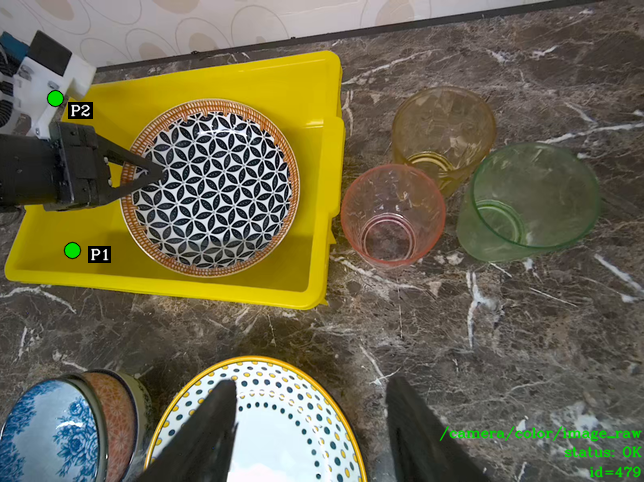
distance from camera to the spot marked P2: 24 cm
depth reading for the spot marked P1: 34 cm
